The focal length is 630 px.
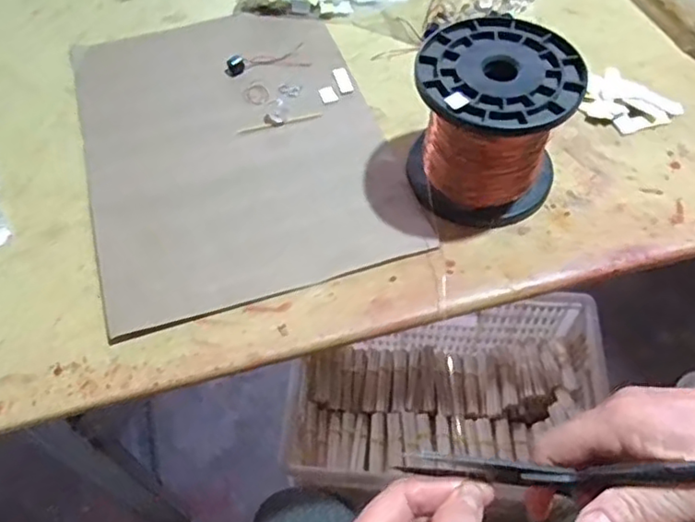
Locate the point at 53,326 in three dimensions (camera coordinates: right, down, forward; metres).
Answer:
(-0.172, 0.039, 0.368)

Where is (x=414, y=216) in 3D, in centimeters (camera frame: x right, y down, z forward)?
(4.4, -2.9, 40.8)

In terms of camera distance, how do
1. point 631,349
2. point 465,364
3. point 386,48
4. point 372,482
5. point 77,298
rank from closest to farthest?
point 77,298 < point 386,48 < point 372,482 < point 465,364 < point 631,349

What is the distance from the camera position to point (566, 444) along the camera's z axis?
0.321m

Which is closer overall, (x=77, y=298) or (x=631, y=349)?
(x=77, y=298)

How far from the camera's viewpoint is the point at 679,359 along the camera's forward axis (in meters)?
1.183

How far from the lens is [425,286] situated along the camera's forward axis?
1.247 ft

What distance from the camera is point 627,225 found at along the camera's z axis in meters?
0.406

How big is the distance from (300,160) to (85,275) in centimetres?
16.0

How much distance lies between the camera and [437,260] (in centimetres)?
39.0

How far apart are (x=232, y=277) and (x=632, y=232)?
25.6 centimetres

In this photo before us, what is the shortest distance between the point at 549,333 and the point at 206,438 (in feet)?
1.966

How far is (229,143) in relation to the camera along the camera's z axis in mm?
451

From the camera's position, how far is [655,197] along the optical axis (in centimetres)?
41.8

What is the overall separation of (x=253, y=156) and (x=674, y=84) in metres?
0.322

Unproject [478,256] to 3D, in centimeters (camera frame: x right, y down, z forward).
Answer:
(8.2, -0.3, 39.1)

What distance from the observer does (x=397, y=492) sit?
1.041 feet

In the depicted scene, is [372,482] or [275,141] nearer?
[275,141]

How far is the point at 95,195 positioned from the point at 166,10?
203 millimetres

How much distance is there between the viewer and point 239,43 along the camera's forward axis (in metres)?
0.509

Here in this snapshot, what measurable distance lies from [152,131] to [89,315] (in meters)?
0.151

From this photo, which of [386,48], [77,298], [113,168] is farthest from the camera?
[386,48]

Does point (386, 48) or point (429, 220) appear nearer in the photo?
point (429, 220)
